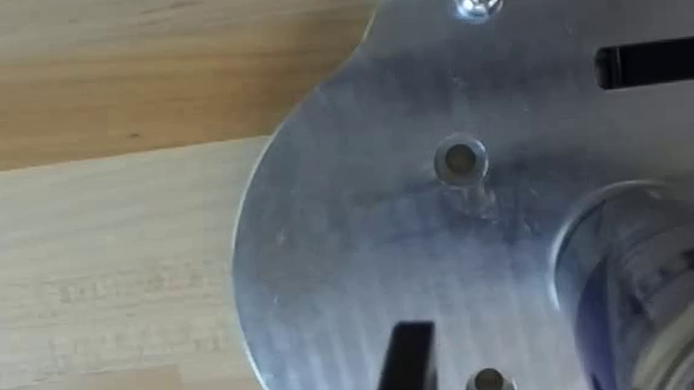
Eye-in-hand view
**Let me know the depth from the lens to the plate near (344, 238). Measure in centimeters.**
26.2 centimeters

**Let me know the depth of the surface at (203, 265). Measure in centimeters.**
28.8 centimeters

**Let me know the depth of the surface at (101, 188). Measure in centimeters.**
28.8 centimeters

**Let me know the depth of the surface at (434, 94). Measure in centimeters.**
25.3 centimeters

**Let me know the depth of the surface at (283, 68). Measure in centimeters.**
27.7 centimeters

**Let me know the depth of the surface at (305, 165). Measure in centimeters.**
26.1 centimeters

